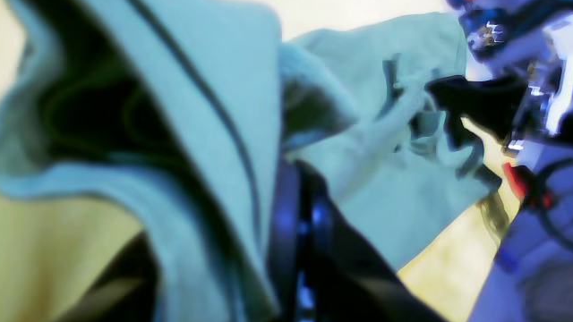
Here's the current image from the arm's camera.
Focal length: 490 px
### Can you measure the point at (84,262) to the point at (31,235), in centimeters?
1.8 centimeters

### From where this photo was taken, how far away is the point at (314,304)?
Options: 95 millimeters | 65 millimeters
95 millimeters

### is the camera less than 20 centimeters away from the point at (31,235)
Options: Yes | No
Yes

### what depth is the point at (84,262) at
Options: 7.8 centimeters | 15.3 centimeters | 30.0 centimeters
15.3 centimeters

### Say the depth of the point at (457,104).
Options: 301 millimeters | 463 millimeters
463 millimeters

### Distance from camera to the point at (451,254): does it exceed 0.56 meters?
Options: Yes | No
No

